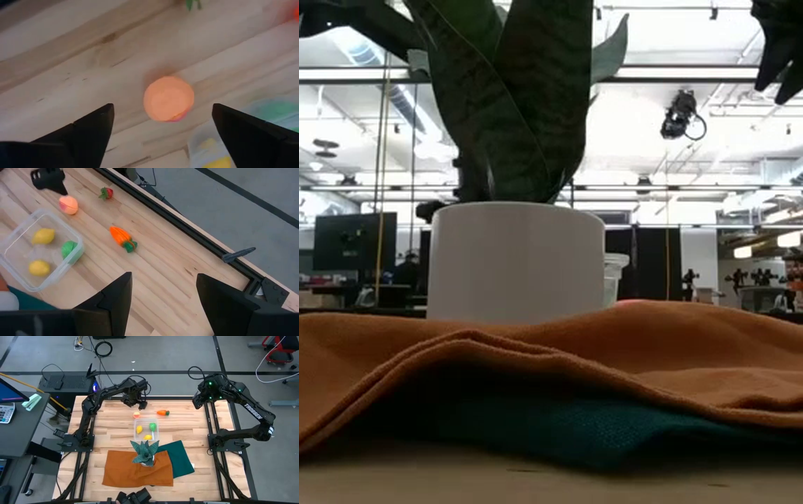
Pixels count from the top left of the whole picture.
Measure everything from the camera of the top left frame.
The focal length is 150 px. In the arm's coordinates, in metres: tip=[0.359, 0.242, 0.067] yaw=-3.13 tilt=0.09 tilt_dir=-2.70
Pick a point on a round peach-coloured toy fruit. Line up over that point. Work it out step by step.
Round peach-coloured toy fruit: at (168, 98)
Where the gripper would land: (157, 93)
Error right in the picture ≈ 0.010 m
Error up in the picture ≈ -0.006 m
Picture right, in the arm's axes = (cos(yaw), sin(yaw)) = (cos(-3.13), sin(-3.13)) = (-1.000, -0.012)
Picture up, in the arm's axes = (-sin(yaw), cos(yaw)) = (0.012, -1.000)
Move = error right * picture right + error up * picture up = 0.010 * (-1.000, -0.012) + (-0.006) * (0.012, -1.000) = (-0.010, 0.006) m
New position = tip + move = (0.359, 0.242) + (-0.010, 0.006) = (0.349, 0.248) m
Length of the move = sqrt((-0.010)^2 + 0.006^2) = 0.012 m
Lined up already (within 0.02 m)? 0.012 < 0.02, so yes
